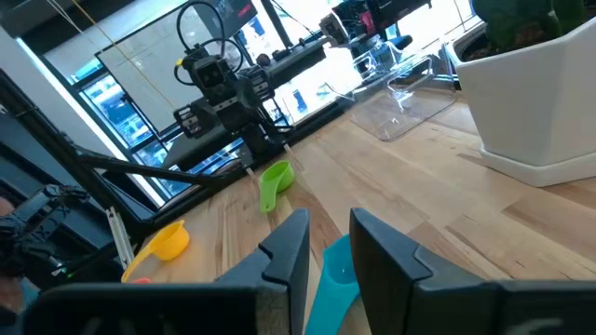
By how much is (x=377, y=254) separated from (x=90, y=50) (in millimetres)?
3868

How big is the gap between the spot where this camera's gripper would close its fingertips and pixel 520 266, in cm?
21.0

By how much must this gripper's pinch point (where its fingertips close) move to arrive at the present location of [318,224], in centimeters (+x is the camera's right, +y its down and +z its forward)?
(0.9, 5.9, 31.0)

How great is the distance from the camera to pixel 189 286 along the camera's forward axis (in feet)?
0.115

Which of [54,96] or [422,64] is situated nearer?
[422,64]

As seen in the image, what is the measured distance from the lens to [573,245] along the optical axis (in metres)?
0.227

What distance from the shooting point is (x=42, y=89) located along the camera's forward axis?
2913 mm

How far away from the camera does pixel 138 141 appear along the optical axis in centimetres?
341.3

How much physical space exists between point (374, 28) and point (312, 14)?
97.2cm

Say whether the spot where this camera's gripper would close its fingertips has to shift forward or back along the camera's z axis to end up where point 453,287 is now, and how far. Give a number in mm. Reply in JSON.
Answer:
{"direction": "back", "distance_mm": 54}

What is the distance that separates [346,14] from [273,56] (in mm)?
1667

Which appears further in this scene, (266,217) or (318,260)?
(266,217)

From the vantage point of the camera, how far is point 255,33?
118.62 inches

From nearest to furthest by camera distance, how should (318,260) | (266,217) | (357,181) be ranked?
1. (318,260)
2. (357,181)
3. (266,217)

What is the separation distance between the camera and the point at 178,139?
1434mm

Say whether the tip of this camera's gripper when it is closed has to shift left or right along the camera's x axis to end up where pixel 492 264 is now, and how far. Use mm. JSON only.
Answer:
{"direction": "right", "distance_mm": 144}

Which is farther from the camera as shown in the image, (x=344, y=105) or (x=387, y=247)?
(x=344, y=105)

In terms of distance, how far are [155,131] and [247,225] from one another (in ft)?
10.378

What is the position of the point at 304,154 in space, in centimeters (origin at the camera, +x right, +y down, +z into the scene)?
(0.2, -3.2, 66.7)

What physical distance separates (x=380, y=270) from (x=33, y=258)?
3.097 feet

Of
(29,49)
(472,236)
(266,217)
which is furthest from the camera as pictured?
(29,49)

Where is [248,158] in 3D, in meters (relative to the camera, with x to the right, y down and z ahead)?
(-0.144, -0.025, 0.774)

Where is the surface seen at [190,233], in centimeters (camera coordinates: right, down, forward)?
(-23.5, 13.3, 62.1)

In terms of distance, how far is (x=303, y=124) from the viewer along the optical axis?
784mm

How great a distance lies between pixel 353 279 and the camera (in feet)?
0.960

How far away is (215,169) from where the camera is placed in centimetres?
82.5

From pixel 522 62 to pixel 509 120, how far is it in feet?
0.185
